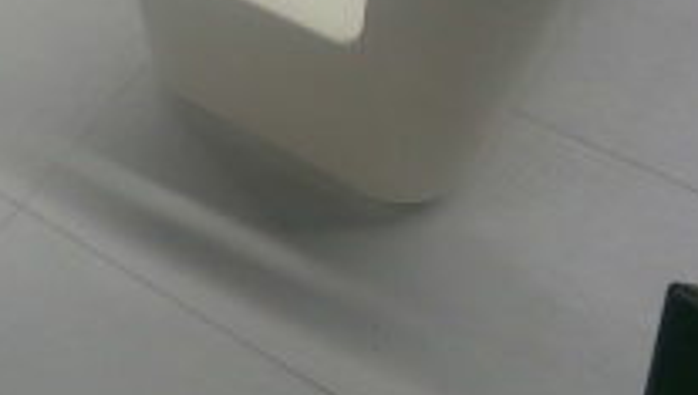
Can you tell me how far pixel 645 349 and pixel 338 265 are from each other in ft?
0.23

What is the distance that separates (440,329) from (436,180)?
3.4 centimetres

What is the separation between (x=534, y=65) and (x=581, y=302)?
7.1 cm

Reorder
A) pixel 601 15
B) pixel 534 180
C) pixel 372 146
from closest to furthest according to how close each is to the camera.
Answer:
pixel 372 146
pixel 534 180
pixel 601 15

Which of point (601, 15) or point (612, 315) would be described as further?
point (601, 15)

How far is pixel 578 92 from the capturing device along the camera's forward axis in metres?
0.21

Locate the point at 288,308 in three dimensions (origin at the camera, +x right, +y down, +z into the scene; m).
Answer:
(-0.014, 0.026, 0.171)

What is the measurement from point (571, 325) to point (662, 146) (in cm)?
5.9

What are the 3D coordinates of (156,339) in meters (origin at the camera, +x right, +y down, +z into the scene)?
(-0.044, 0.033, 0.163)

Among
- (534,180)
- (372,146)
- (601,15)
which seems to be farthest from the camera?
(601,15)

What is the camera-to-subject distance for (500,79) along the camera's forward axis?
14.3 cm

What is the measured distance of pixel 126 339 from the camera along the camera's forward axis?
0.531 ft

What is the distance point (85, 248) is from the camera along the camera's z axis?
0.17 metres

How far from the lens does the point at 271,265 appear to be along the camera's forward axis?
0.18 meters

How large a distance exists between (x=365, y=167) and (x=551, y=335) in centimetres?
5.7

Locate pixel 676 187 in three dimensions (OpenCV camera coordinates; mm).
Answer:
(80, -2, 201)

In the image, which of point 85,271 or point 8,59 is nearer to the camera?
point 85,271

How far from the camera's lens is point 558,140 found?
0.20 meters

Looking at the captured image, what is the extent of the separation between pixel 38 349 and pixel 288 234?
66 millimetres

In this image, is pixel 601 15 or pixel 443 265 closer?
pixel 443 265

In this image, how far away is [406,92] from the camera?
14.4cm

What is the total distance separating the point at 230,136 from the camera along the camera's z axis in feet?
0.64

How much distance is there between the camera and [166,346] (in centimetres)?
16.2
